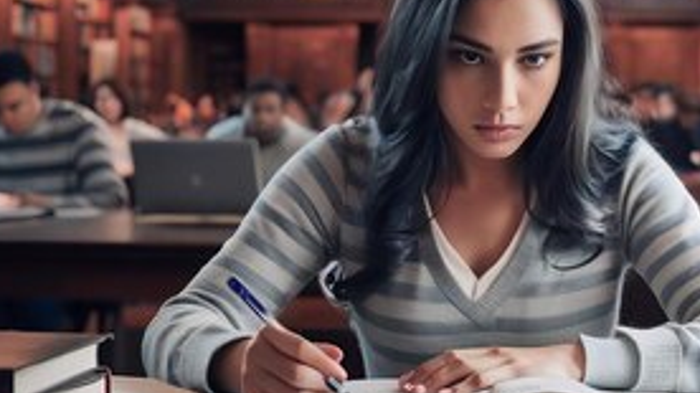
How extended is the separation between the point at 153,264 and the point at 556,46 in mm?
2469

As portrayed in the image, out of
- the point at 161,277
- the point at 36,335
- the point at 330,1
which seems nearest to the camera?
the point at 36,335

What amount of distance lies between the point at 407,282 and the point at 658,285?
33cm

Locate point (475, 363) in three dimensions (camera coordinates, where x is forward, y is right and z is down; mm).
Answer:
(1430, 130, 173)

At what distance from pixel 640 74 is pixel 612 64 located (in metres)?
15.7

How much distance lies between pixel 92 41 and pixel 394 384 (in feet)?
42.6

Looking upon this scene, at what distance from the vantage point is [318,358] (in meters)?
1.39

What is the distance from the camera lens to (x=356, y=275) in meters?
1.80

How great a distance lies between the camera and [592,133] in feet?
5.94

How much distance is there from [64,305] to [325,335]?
137cm

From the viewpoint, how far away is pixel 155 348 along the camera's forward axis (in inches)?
64.8

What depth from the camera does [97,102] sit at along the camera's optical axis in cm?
837

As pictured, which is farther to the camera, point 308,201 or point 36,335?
point 308,201

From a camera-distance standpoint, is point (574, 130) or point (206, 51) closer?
point (574, 130)

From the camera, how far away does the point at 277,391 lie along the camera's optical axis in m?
1.41

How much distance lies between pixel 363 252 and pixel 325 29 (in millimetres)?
15537

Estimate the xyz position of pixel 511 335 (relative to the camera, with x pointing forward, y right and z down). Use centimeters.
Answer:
(176, 21, 18)

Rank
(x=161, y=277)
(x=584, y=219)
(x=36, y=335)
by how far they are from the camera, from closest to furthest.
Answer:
(x=36, y=335), (x=584, y=219), (x=161, y=277)

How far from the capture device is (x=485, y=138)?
5.22 ft

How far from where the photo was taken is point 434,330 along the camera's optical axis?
5.80ft

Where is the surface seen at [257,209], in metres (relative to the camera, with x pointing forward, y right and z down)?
(1.86, -0.12, 0.02)

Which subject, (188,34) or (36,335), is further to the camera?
(188,34)

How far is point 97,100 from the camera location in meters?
8.39
